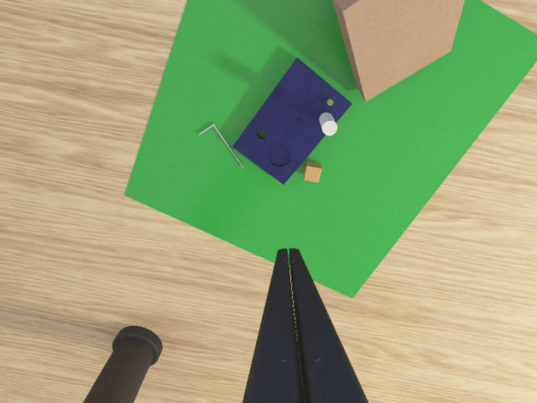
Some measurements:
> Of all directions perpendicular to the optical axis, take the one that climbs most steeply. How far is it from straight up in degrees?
65
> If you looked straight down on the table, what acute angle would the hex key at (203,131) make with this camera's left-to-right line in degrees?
57
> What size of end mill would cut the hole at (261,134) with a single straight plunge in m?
0.012
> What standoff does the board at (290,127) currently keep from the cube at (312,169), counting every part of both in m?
0.006
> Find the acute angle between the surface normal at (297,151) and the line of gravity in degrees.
0
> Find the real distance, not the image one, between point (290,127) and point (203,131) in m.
0.120
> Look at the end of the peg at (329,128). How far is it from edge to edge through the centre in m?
0.017
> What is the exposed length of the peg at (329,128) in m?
0.055
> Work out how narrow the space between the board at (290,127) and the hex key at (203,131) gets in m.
0.005
